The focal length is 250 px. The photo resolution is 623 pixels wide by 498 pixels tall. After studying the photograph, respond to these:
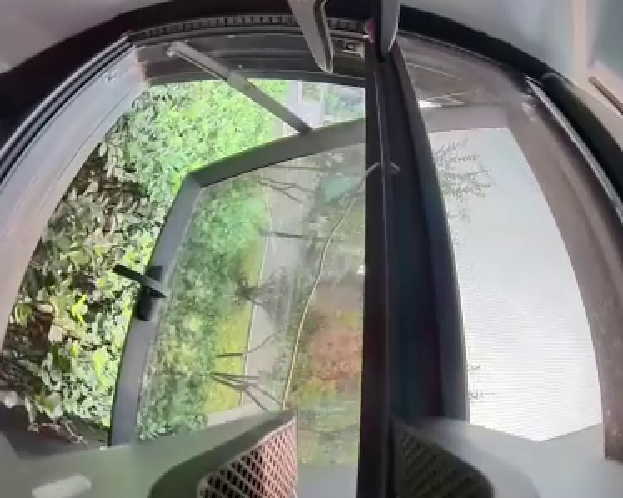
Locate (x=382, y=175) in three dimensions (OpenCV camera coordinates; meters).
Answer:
(0.042, -0.046, 0.152)

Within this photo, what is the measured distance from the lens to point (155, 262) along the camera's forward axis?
20.59 inches

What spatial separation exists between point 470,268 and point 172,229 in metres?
0.612

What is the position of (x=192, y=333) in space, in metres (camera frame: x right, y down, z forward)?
(-0.228, 0.153, 0.445)

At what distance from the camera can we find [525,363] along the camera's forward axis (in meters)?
0.221

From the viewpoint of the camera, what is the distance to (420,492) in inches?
2.54

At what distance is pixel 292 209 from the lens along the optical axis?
497mm

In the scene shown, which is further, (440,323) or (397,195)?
(397,195)

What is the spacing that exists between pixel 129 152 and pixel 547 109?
0.876 meters

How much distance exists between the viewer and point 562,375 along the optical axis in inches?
7.62

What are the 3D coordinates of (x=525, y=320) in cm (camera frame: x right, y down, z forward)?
(26.8, 8.2, 24.6)

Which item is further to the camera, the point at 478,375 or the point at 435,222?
the point at 478,375

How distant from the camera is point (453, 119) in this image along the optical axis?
1.422ft

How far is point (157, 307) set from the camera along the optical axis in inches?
19.06

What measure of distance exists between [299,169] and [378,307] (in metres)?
0.484

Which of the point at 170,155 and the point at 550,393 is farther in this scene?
the point at 170,155

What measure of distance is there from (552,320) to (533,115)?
1.167 feet

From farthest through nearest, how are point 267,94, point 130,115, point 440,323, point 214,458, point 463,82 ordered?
1. point 130,115
2. point 267,94
3. point 463,82
4. point 440,323
5. point 214,458

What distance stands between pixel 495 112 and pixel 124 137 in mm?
812

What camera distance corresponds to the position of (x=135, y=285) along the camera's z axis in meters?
0.610

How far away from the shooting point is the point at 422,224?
13.2 cm

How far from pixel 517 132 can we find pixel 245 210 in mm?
567

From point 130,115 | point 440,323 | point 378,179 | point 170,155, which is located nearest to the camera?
point 440,323
